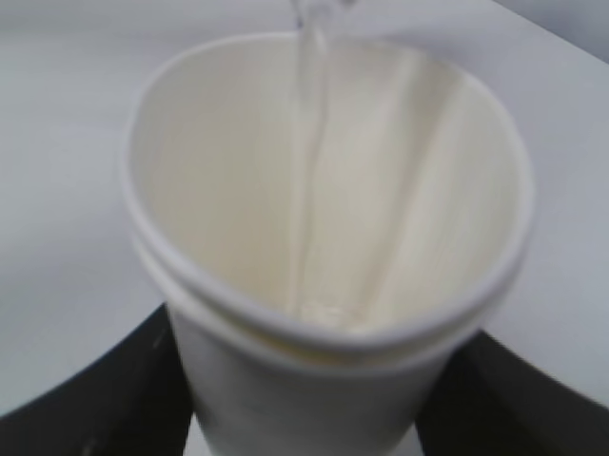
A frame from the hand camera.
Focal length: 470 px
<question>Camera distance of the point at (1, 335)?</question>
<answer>Maybe 18.7 cm.</answer>
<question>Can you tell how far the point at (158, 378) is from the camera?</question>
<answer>Roughly 8.1 cm.</answer>
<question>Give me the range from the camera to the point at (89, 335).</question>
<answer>I'd estimate 18.8 cm.</answer>
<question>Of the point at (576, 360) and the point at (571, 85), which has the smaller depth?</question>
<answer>It's the point at (576, 360).</answer>
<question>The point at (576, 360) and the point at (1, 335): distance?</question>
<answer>It's about 22.8 cm.</answer>
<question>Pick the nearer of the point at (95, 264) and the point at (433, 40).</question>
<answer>The point at (95, 264), I think.</answer>
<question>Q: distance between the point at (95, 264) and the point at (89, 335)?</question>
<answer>Looks like 3.6 cm.</answer>
